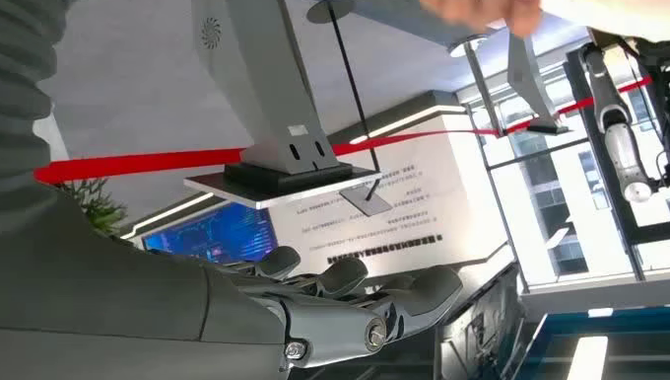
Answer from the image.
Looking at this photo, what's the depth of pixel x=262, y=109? 1.09m
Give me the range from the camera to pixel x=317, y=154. 1.17m
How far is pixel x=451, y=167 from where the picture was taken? 5.25m
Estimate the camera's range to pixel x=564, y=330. 3.75m
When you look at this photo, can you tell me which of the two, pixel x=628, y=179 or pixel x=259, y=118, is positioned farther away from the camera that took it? Pixel x=628, y=179
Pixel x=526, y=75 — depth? 3.38m
